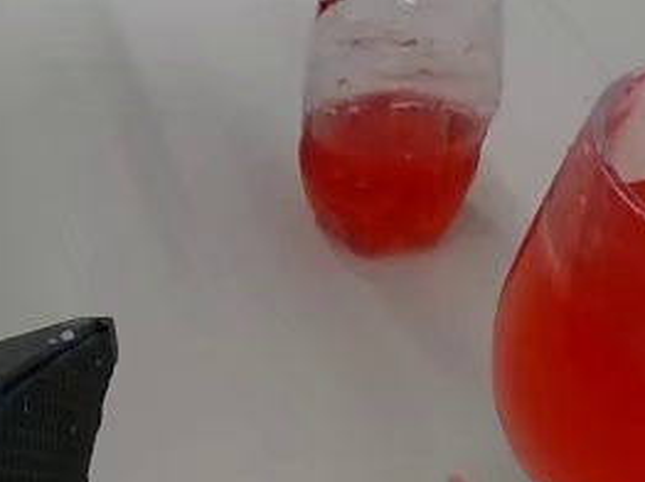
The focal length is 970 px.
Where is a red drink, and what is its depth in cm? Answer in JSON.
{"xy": [390, 161], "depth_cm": 32.8}
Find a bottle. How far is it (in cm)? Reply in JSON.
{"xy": [407, 43], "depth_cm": 30.4}
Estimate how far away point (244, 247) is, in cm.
36.4
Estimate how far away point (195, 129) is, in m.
0.406
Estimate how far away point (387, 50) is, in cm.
30.6
